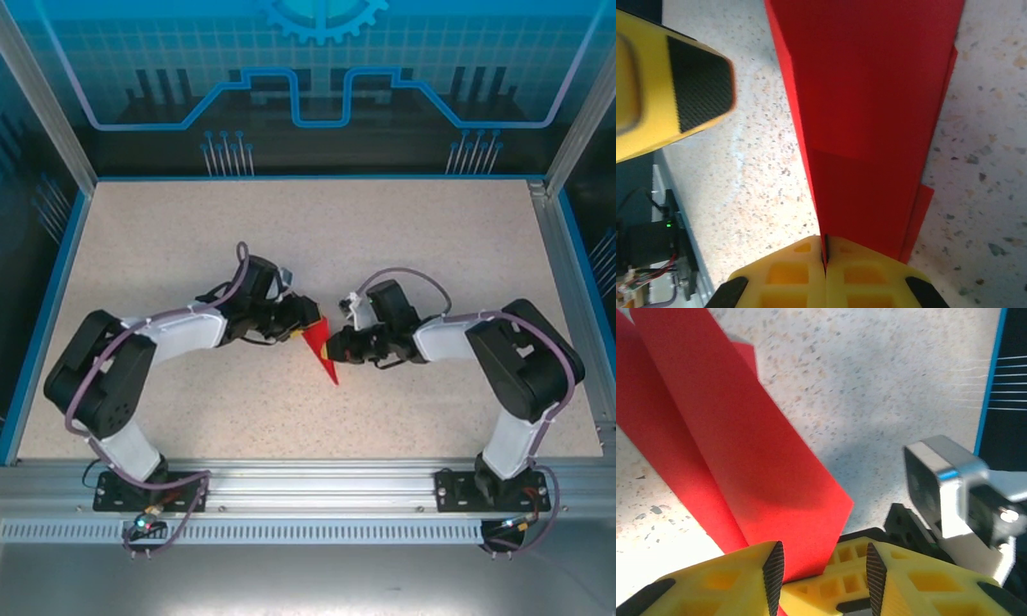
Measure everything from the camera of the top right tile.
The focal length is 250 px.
Tell me the horizontal and vertical moves to align the end effector with the paper plane at pixel (x=872, y=128). Use centimetres.
1.8 cm right, 4.0 cm up
What is the depth gap between the gripper fingertips and the paper plane at pixel (x=872, y=128), along the approach direction only in centimetres?
2.1 cm
